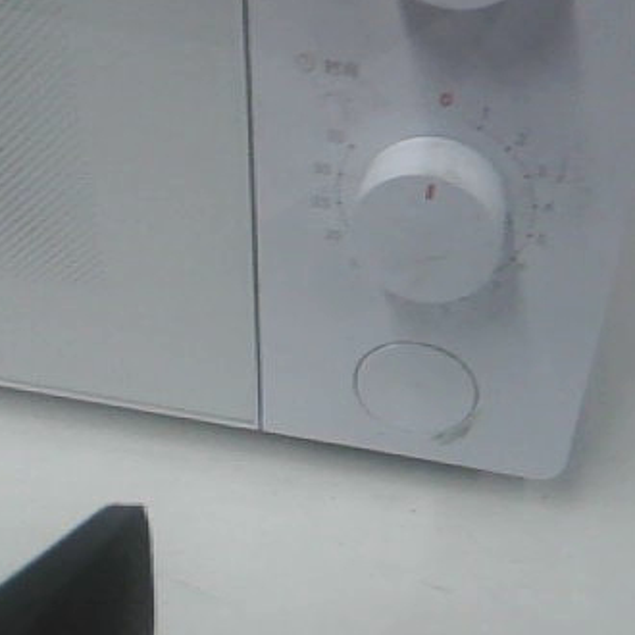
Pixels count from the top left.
What's the horizontal offset of the microwave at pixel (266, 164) from the tool tip in this view? (Unit: meters) Answer in a sentence.
Answer:
Relative to the jaws, the side-to-side position of the microwave is 0.038m to the left.
How far apart are the jaw tips and the round button at pixel (416, 387)? (Unit: meters) Answer in a sentence.
Answer:
Measured from the fingertips, the round button at pixel (416, 387) is 0.154m away.
tell me up or down in the wrist image to point at the microwave
Answer in a sentence.
Answer:
For the jaws to point directly at the microwave, the camera frame direction is up.
